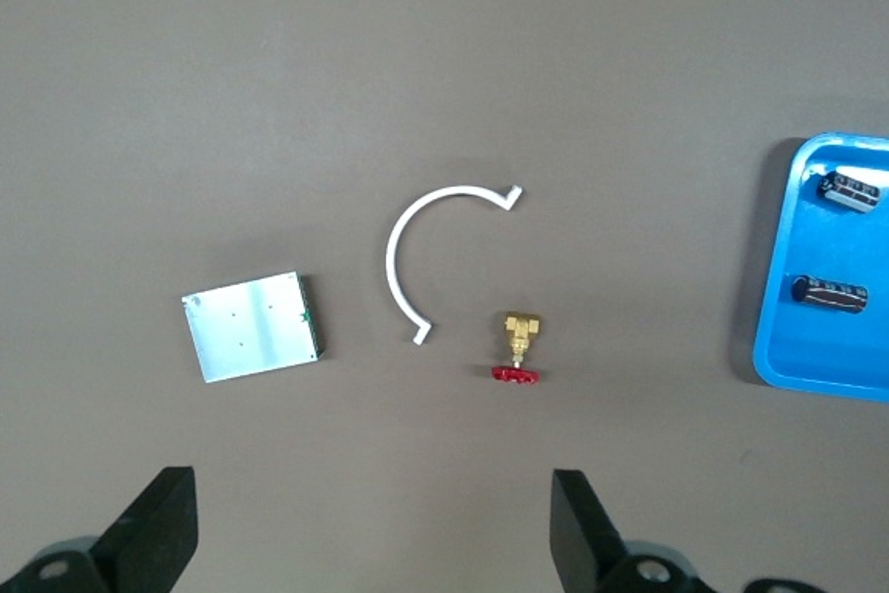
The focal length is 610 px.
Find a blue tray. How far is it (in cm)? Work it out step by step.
Position in the image: (813, 349)
Edge pixels: (829, 133), (829, 392)
Size in pixels = 392 - 133 = 259 px
Real size: about 26.6 cm
Depth = focal length * real size / size in pixels = 610 * 26.6 / 259 = 62.6 cm
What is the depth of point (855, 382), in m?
0.629
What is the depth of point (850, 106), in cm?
61.8
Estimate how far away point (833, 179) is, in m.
0.601
